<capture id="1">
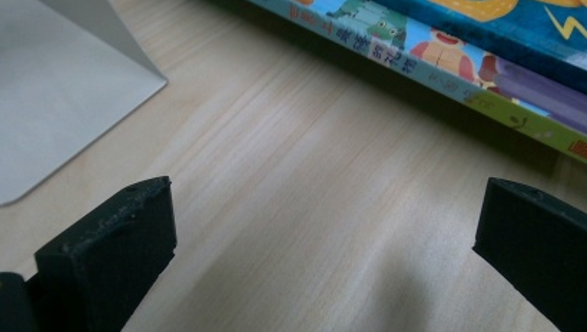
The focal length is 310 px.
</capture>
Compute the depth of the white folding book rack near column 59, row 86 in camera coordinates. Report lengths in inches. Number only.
5.7
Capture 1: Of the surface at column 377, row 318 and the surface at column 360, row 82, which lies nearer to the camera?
surface at column 377, row 318
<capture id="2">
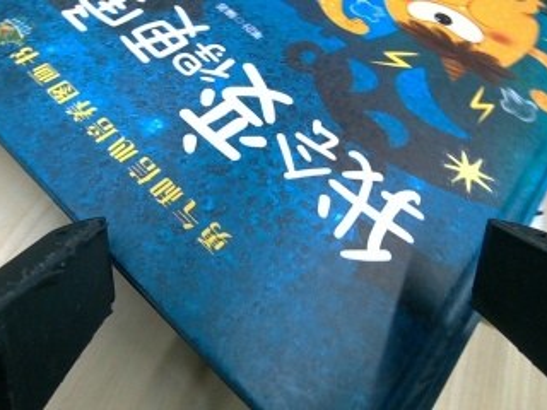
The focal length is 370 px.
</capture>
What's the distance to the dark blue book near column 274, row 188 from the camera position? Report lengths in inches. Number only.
4.1
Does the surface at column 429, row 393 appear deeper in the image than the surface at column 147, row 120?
No.
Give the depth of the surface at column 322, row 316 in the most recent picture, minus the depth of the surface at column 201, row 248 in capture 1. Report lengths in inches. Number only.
-0.9
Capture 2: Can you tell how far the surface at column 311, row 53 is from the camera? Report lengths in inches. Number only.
5.9
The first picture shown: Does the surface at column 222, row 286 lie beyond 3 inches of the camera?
Yes.
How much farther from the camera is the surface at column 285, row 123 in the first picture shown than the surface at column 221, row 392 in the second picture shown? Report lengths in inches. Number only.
0.8
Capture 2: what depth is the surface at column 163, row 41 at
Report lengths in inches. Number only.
5.3
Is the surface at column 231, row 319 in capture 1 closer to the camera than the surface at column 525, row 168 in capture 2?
Yes.
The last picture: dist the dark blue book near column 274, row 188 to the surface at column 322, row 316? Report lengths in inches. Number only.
1.4
